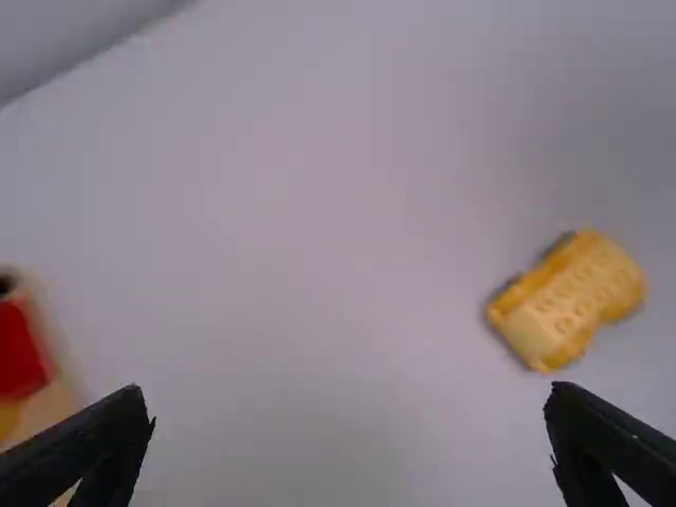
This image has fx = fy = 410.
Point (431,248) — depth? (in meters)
About 0.297 meters from the camera.

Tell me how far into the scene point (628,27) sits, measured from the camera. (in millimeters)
Somewhere near 340 millimeters.

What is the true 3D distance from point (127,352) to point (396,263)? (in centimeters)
The distance is about 20.1 centimeters.

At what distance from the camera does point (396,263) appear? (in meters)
0.295 meters from the camera.

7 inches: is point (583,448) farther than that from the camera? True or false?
False

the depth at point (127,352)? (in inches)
11.4 inches from the camera.

